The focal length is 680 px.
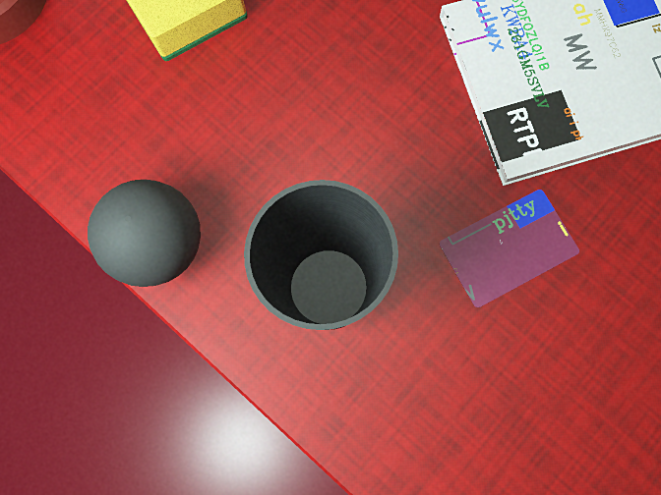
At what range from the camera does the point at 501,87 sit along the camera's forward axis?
0.484m

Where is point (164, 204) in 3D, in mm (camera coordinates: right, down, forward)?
(-102, -26, 423)

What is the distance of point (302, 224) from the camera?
1.368ft

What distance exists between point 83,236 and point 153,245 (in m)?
0.096

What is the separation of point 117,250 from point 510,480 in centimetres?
28.9

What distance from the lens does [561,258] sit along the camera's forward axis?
1.536 ft

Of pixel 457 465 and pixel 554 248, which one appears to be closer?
pixel 457 465

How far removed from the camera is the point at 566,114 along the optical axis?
47.7 cm

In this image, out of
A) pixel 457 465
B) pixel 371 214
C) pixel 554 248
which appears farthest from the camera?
pixel 554 248

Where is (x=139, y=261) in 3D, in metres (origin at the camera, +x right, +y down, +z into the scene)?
(-0.116, 0.009, 0.417)

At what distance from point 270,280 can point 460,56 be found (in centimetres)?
23.0

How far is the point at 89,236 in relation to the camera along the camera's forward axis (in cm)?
42.8

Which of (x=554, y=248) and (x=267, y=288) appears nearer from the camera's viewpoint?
(x=267, y=288)

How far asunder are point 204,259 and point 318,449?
151 mm

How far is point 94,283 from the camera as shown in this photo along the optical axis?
3.763ft

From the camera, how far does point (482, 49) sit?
49.1 cm

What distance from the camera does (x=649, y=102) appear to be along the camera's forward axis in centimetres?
47.7
